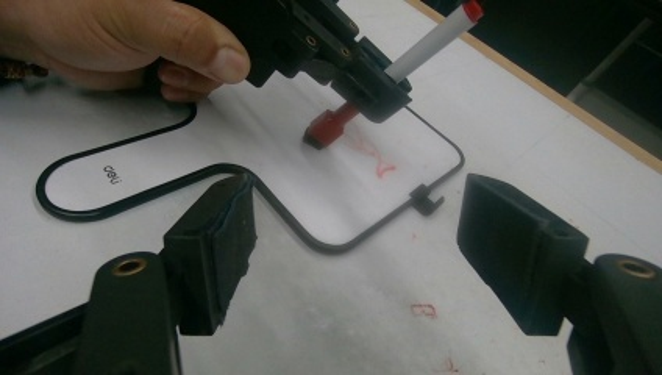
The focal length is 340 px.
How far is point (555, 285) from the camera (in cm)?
7.2
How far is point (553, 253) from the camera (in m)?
0.070
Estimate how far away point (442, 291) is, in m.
0.187
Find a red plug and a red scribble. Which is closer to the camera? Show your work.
Red plug: at (325, 130), depth ~ 21.6 cm
Red scribble: at (422, 308), depth ~ 17.6 cm
Depths: 17.6 < 21.6
Closer to the camera: red scribble
